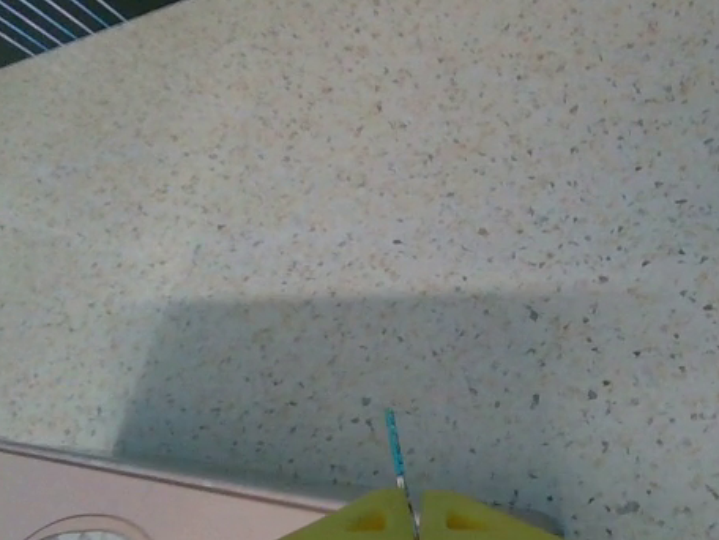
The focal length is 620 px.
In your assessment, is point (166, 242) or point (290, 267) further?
point (166, 242)

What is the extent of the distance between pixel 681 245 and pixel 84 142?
0.382 m

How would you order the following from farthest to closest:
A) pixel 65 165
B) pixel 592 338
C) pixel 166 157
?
pixel 65 165, pixel 166 157, pixel 592 338

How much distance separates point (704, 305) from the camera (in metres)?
0.197

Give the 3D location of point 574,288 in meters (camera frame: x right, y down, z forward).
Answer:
(0.080, 0.007, 0.223)

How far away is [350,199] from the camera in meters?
0.293

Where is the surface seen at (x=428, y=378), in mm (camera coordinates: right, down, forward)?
(28, 43, 244)

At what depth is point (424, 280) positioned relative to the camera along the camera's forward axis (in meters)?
0.258

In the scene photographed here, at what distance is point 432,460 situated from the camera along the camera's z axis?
9.15 inches

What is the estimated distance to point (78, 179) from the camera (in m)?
0.425

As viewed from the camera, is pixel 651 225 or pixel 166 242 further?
pixel 166 242

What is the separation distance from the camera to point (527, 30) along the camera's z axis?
0.269 metres

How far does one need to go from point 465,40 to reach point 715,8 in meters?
0.104

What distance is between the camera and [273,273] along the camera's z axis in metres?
0.305

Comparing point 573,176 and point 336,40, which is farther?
point 336,40

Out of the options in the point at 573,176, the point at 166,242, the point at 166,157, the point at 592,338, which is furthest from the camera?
the point at 166,157

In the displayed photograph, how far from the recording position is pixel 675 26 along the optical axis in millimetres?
232

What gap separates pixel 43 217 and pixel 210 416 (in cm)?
22.1

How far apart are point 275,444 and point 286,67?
0.202m

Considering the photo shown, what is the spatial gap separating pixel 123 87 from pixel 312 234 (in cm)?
21.5

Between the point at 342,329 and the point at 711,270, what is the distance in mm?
149

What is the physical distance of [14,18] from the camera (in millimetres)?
472

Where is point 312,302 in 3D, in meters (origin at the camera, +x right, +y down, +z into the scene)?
(-0.021, 0.015, 0.287)
